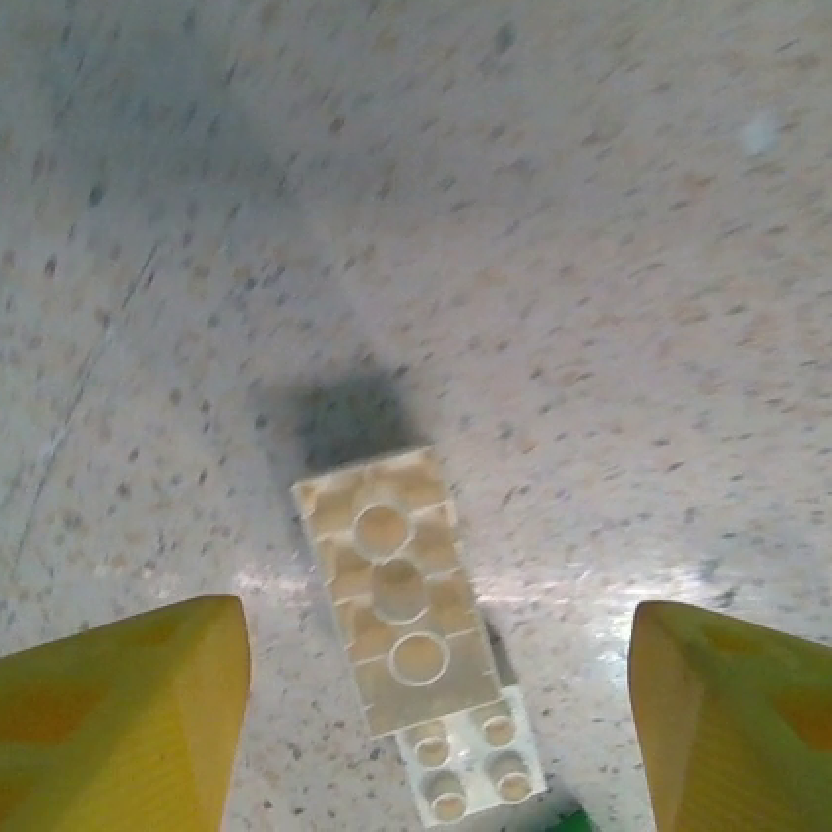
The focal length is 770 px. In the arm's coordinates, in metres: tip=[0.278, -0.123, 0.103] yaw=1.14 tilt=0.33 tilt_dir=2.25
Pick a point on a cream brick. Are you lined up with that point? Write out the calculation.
Cream brick: pixel (388, 596)
Where the gripper would land: (389, 464)
Offset right in the picture ≈ -0.001 m
Offset up in the picture ≈ -0.030 m
Picture right, in the arm's axes = (cos(yaw), sin(yaw)) = (cos(1.14), sin(1.14)) = (0.418, 0.909)
Picture up, in the arm's axes = (-sin(yaw), cos(yaw)) = (-0.909, 0.418)
Move = offset right · picture right + offset up · picture up = -0.001 · (0.418, 0.909) + (-0.030) · (-0.909, 0.418) = (0.027, -0.013) m
Goal = tip + move = (0.278, -0.123) + (0.027, -0.013) = (0.305, -0.136) m
Length of the move = √(0.027² + (-0.013)²) = 0.030 m
Lined up (within 0.02 m)? 0.030 ≥ 0.02, so no
